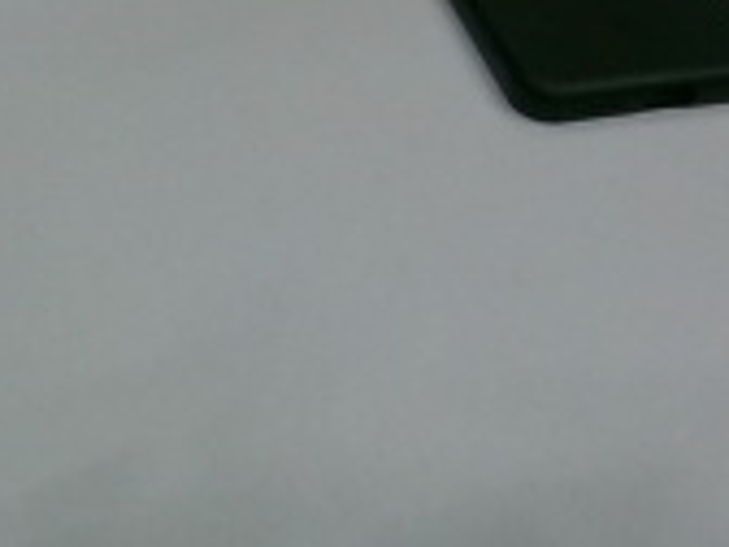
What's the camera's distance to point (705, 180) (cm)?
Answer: Point (705, 180) sits about 24.4 cm away.
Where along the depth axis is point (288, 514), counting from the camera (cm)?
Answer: About 17.2 cm from the camera.
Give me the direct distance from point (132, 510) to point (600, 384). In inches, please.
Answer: That's roughly 3.8 in.
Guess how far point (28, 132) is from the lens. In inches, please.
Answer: About 9.6 in from the camera.
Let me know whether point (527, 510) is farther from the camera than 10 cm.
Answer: Yes
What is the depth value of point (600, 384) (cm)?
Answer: The camera is 19.7 cm from point (600, 384).
